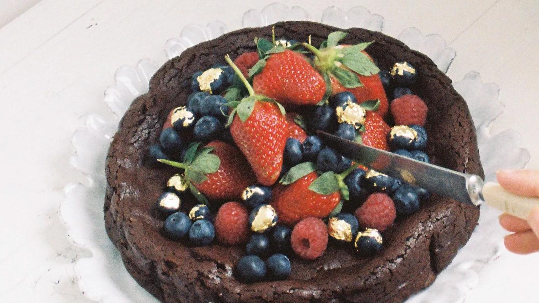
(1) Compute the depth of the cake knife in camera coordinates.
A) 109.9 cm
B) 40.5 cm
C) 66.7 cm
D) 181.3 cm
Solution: A
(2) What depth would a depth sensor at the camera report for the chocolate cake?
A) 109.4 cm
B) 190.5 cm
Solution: A
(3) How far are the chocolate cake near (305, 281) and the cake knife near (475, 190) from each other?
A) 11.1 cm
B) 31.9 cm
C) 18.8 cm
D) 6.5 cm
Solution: A
